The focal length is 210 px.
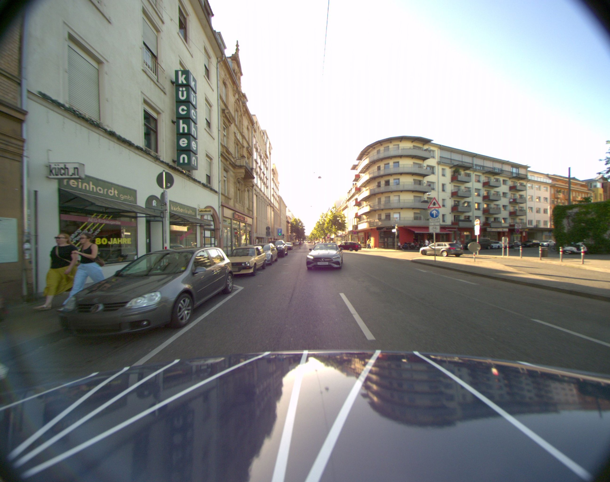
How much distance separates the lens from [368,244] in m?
36.3

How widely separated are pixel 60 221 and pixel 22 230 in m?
0.97

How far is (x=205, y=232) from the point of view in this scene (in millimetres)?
14828

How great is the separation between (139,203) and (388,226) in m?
33.5

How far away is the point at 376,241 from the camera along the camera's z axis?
3798 centimetres

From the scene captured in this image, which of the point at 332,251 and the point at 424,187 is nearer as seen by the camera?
the point at 332,251

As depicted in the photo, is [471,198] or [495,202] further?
[495,202]

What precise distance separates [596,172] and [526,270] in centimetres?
2261

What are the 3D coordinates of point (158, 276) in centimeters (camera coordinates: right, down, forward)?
(-370, 84, 537)

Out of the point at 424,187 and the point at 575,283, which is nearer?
the point at 575,283

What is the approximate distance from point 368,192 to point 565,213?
905 inches

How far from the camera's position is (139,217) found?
24.6ft

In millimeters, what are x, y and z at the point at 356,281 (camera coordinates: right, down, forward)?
(1914, 1458, 8135)

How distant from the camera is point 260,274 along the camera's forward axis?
10.9 meters

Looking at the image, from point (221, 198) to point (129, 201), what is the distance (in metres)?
9.25

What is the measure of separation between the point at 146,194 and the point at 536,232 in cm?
8054

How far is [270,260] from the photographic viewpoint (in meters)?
13.8

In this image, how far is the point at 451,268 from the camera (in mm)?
11328

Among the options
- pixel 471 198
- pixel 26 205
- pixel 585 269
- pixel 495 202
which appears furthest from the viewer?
pixel 495 202

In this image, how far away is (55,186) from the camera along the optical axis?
5.81 meters

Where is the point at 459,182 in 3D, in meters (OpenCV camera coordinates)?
(29.06, -11.63, 40.60)

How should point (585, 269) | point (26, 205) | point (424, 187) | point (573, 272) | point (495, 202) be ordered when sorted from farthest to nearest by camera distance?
1. point (495, 202)
2. point (424, 187)
3. point (585, 269)
4. point (573, 272)
5. point (26, 205)

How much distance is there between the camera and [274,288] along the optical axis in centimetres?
767
